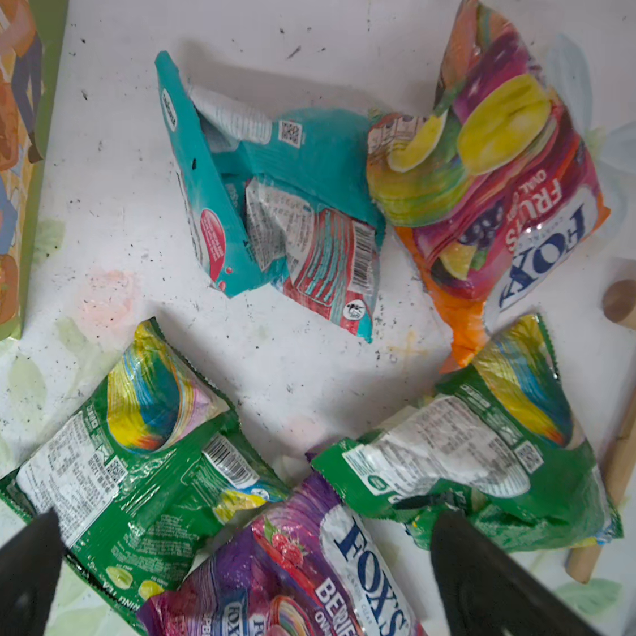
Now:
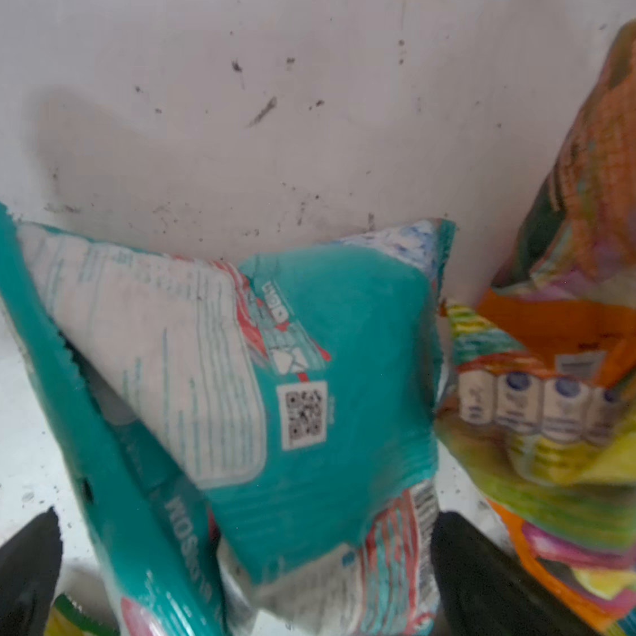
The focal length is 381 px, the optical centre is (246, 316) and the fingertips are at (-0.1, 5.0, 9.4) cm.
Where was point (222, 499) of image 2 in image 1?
[251, 144]
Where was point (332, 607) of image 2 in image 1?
[296, 223]
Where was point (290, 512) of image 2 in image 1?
[280, 162]
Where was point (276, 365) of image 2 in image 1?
[280, 117]
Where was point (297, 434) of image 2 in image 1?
[286, 137]
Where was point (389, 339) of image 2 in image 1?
[340, 130]
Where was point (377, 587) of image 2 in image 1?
[323, 240]
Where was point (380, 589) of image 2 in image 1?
[325, 243]
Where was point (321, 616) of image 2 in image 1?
[290, 223]
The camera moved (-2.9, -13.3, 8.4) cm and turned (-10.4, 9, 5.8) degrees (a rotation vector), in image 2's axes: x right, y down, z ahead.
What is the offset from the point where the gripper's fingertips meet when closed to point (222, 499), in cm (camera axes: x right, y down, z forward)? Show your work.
In image 1: (251, 144)
Lens distortion: small, but non-square pixels can throw off triangulation
Depth by eye: about 7.1 cm
Right of the camera: about -0.4 cm
Down from the camera: about 3.2 cm
Offset = (right, down, depth) - fingertips = (-0.4, 3.2, 7.1) - (-0.1, 5.0, 9.4) = (-0.3, -1.8, -2.3) cm
If I closed now, would that point be between the fingertips? no
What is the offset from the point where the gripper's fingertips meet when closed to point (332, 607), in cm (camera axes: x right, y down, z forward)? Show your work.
In image 1: (296, 223)
Lens distortion: small
With the camera's turn undone = (296, 223) rotated by (10.4, -9, -5.8) degrees = (223, 144)
Shift in y = 144 - 607 = -463 px
Pixels from centre = 144 - 316 = -172 px
Depth = (focal length * move down - pixels from centre * move ahead) / shift = (381 * (-13.3) - (-172) * 8.4) / (-463) = (-5067.3 - (-1444.8)) / (-463) = -3622.5 / (-463) = 7.8 cm
Right of the camera: about 1.8 cm
Down from the camera: about 5.6 cm
Offset = (right, down, depth) - fingertips = (1.8, 5.6, 7.8) - (-0.1, 5.0, 9.4) = (1.9, 0.6, -1.6) cm
If I closed now, would that point be between the fingertips? yes
